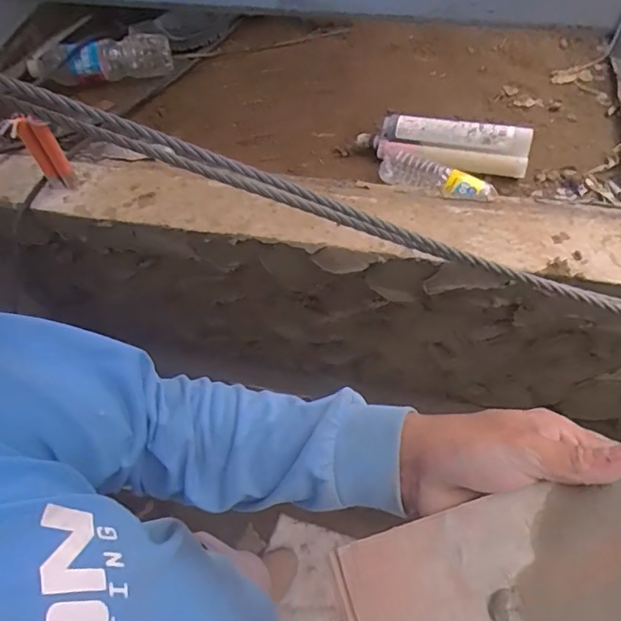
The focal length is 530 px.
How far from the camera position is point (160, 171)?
0.83m

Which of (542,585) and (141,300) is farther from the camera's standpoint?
(141,300)

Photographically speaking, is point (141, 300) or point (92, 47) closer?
point (141, 300)

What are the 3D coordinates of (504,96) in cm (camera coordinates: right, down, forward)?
(37.3, -41.1, 101.1)

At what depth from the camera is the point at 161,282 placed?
91.0 centimetres

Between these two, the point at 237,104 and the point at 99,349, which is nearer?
the point at 99,349

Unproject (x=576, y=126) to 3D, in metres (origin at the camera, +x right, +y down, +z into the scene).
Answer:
(0.485, -0.336, 0.960)

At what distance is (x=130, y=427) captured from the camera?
0.36m

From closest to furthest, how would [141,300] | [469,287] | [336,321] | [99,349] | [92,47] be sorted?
1. [99,349]
2. [469,287]
3. [336,321]
4. [141,300]
5. [92,47]

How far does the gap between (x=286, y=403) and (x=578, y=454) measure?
18.7 cm

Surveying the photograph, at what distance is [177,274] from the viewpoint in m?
0.89

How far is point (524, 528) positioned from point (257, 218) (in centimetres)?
57.6

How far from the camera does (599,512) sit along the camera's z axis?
0.28 meters

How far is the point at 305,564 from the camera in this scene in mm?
1386

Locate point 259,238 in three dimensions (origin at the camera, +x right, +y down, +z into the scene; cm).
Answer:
(-7.3, -10.2, 75.2)

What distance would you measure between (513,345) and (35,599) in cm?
73.1

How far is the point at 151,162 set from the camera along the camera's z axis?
83.9cm

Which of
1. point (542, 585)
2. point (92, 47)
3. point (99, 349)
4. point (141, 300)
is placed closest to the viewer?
point (542, 585)

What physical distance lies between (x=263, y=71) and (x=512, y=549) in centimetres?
96.5

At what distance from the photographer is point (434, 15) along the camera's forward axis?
0.725 ft

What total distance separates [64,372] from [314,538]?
1238mm

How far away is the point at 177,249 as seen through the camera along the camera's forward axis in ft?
2.60

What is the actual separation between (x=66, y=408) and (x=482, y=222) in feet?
1.96
